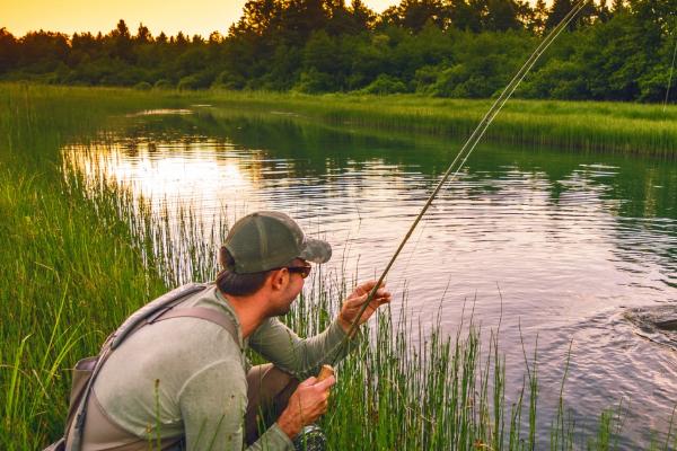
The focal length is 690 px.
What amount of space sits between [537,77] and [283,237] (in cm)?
4676

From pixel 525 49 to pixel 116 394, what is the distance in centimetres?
5596

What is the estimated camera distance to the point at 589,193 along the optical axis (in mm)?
16031

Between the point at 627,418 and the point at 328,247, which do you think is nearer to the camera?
the point at 328,247

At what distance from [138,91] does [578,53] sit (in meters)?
52.5

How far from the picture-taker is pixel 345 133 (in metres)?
32.0

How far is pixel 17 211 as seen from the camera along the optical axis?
7078 millimetres

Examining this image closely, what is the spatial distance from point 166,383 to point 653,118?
92.8 feet

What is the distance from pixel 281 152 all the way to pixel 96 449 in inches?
875

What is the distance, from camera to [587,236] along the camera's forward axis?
12.0 m

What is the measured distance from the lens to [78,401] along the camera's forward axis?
8.84 ft

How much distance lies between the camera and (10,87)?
2358cm

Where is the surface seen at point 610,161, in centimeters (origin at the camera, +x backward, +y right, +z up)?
(-2112, 838, 196)

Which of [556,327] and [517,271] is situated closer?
[556,327]

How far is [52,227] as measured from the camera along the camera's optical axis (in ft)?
21.6

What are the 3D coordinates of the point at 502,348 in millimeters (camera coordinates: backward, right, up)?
(-6836, 1633, -1229)

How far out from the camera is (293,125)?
36344mm

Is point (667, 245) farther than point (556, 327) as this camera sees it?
Yes

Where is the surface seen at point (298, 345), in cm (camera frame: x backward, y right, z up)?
(-364, -21, -64)

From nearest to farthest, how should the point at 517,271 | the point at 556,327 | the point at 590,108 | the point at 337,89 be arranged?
the point at 556,327
the point at 517,271
the point at 590,108
the point at 337,89

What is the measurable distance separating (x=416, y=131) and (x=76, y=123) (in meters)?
14.6

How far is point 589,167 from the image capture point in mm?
20094

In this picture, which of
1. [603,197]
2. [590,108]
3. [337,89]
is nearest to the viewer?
[603,197]
